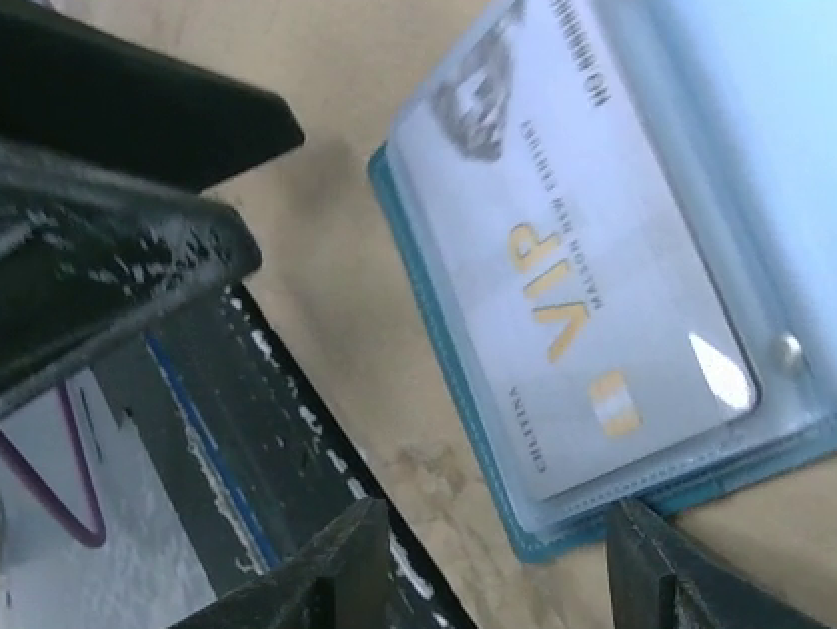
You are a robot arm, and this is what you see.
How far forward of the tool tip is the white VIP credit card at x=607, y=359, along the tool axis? Around 1.5 centimetres
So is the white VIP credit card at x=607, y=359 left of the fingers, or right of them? Right
